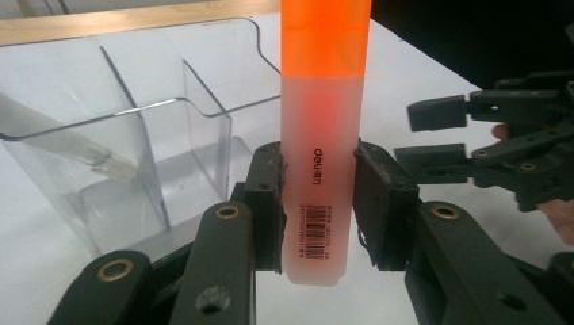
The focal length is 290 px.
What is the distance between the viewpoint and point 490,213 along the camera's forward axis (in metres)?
0.247

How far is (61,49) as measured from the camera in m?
0.135

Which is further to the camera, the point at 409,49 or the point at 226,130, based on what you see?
the point at 409,49

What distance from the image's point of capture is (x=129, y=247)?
17.6 centimetres

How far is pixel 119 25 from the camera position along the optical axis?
37.6 cm

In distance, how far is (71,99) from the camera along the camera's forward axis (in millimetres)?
151

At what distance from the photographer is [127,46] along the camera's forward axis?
0.152 m

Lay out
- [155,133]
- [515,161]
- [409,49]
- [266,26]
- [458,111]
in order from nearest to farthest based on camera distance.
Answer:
1. [155,133]
2. [515,161]
3. [458,111]
4. [266,26]
5. [409,49]

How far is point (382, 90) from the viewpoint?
0.348 m

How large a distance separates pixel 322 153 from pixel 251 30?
0.407 feet

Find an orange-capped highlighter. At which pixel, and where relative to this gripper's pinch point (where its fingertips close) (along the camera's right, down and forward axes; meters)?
(318, 163), offset (0.000, -0.002, -0.021)

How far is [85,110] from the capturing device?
0.159 metres

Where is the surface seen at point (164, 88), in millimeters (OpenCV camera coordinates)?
(-75, -45, 179)

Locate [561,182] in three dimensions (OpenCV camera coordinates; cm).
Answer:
(13.1, 0.9, 14.0)

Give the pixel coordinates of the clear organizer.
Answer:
(156, 136)

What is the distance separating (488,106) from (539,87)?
30 mm

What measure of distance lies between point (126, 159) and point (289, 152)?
0.078 m

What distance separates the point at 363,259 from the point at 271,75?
0.135m

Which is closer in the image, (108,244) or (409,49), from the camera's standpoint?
(108,244)
